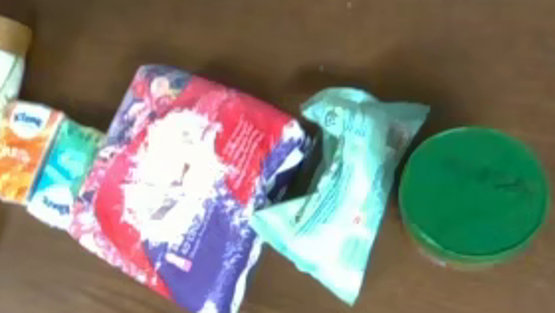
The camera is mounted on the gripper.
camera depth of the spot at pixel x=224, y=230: 387 mm
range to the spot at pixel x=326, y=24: 471 mm
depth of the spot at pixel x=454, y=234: 340 mm
